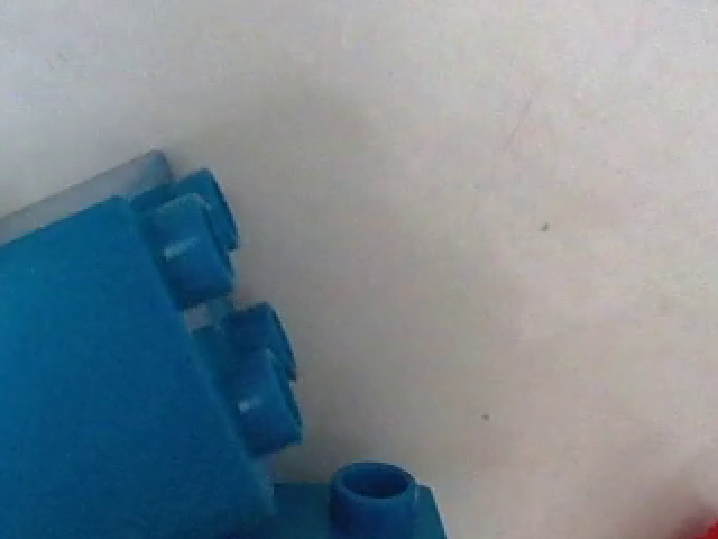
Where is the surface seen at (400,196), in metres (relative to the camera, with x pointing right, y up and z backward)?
(0.005, 0.008, -0.104)

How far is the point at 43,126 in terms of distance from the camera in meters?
0.097

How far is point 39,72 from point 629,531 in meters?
0.094

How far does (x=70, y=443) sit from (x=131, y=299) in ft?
0.046

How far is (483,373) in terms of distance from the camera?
0.363ft

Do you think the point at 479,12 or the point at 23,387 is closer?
the point at 23,387

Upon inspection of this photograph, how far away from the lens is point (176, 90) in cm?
9.8

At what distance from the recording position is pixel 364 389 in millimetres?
109

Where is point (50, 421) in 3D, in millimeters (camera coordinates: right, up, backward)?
(-26, -13, -72)

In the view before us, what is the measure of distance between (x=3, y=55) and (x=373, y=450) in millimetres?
64

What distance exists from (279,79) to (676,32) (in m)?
0.044

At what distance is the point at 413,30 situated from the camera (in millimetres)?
99

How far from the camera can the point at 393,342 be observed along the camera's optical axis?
0.108 meters

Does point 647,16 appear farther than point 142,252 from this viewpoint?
Yes

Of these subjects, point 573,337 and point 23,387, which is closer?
point 23,387

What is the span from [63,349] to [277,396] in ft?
0.062

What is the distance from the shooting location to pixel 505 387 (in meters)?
0.111

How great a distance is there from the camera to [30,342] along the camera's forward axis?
71 millimetres

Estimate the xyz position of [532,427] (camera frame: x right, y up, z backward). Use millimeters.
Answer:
(22, -20, -113)

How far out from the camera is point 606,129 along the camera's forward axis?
0.104m

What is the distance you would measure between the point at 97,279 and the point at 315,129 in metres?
0.038
